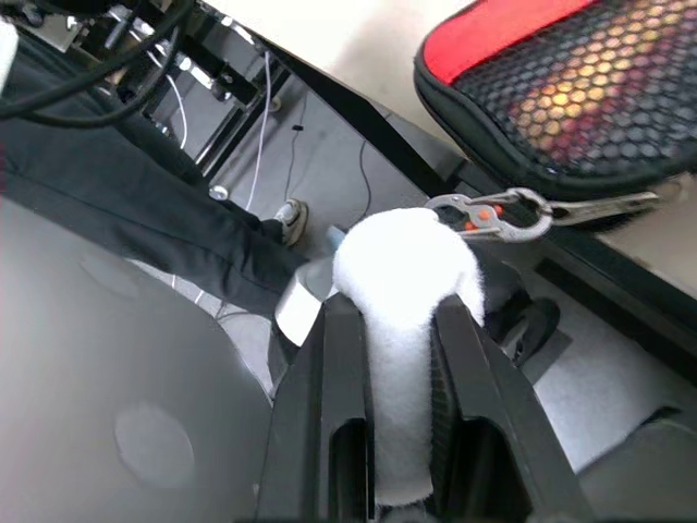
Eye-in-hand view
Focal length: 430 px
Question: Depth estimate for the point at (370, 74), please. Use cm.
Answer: approx. 24.2 cm

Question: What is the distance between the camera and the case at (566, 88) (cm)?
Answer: approx. 14.2 cm

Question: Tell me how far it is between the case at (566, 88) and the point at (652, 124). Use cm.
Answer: approx. 3.0 cm

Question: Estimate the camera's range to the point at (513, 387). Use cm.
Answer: approx. 6.6 cm

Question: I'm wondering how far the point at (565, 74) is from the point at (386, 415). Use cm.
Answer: approx. 13.2 cm

